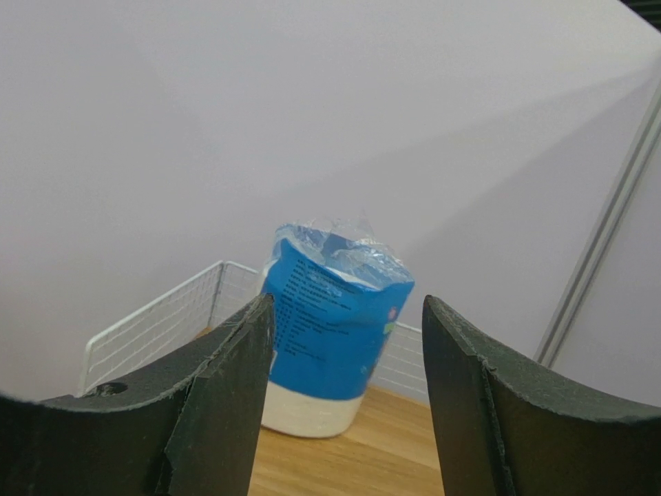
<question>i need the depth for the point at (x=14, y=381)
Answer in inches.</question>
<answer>18 in</answer>
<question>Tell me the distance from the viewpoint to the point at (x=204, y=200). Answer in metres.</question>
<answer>0.49 m</answer>
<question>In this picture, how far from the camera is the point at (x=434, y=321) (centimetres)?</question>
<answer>13 cm</answer>
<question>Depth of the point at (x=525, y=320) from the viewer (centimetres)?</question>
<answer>83 cm</answer>
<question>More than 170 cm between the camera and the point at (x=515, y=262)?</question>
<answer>nope</answer>
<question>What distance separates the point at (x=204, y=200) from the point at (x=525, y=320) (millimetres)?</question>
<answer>638 mm</answer>
